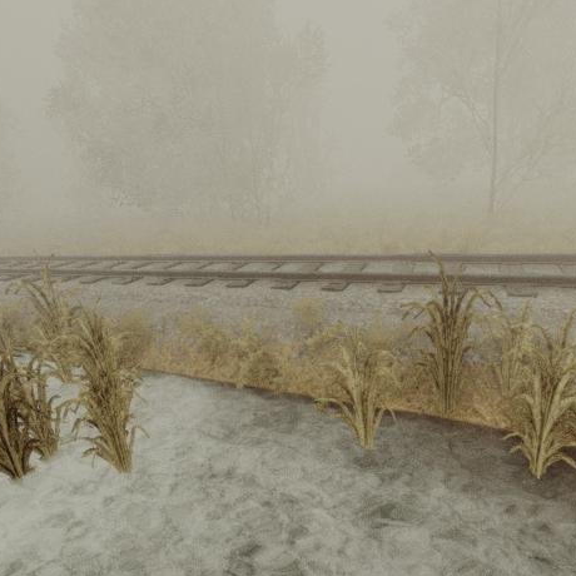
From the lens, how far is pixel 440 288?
6.49 metres

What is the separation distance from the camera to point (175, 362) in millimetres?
6277

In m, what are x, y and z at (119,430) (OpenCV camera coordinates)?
(-1.70, 1.46, 4.02)

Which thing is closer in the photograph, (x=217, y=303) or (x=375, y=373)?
(x=375, y=373)

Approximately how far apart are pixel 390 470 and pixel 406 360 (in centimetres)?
165

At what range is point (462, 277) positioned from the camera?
6589 mm

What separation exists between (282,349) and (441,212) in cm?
1563

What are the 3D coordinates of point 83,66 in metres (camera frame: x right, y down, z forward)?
(-11.93, -12.78, 25.00)

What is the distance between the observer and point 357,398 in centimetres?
365

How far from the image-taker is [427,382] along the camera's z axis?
4820mm

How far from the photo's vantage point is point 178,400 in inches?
218

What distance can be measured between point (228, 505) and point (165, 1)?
24535mm

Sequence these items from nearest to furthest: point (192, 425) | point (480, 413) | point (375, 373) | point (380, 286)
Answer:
point (375, 373) → point (480, 413) → point (192, 425) → point (380, 286)

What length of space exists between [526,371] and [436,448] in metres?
1.24

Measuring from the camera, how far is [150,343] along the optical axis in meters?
6.71

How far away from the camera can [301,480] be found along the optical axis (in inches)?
151

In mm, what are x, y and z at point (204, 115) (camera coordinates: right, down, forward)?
(-3825, -7884, 19443)

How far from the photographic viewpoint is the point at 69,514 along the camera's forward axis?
12.4 feet

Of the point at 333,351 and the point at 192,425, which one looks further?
the point at 333,351

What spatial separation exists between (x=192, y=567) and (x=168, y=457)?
4.87ft

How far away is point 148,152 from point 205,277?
1915 cm

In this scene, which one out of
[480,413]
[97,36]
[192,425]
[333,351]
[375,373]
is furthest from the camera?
[97,36]

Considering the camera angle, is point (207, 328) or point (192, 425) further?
point (207, 328)
